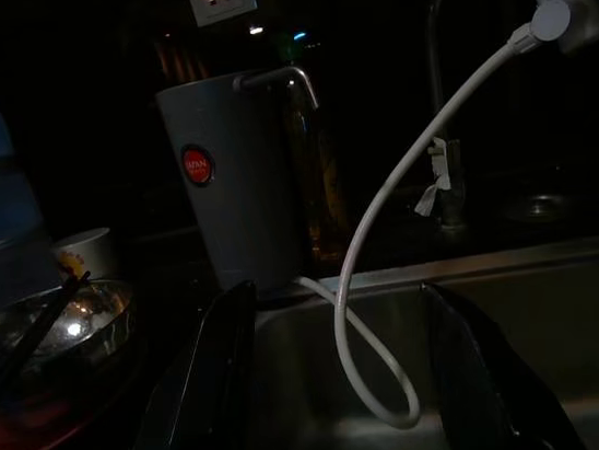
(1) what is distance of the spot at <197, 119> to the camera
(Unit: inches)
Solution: It's roughly 18.0 in from the lens.
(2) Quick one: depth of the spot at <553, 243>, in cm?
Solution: The depth is 48.1 cm.
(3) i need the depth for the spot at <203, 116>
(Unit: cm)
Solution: Close to 45.6 cm.
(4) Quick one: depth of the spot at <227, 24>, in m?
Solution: 0.568 m from the camera.
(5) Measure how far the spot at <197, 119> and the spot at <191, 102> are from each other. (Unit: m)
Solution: Looks like 0.018 m.
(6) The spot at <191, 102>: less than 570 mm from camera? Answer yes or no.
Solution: Yes
